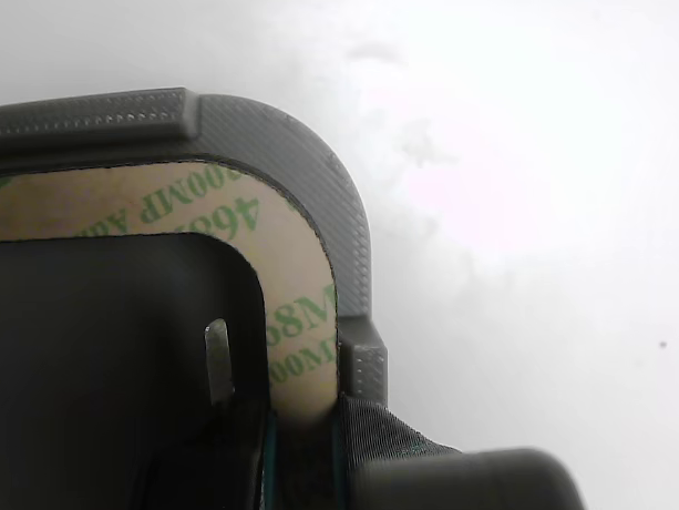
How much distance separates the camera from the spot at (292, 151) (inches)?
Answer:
5.7
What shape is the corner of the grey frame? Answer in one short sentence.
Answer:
The corner of the grey frame is rounded.
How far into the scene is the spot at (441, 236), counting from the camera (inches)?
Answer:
8.1
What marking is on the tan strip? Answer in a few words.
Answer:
Green printed letters and numbers
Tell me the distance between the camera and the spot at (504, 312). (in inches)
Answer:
8.2
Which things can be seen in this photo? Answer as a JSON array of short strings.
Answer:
["grey plastic frame", "tan adhesive backing strip", "black panel", "dark gripper fingers", "white surface"]
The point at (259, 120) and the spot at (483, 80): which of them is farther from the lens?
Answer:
spot at (483, 80)
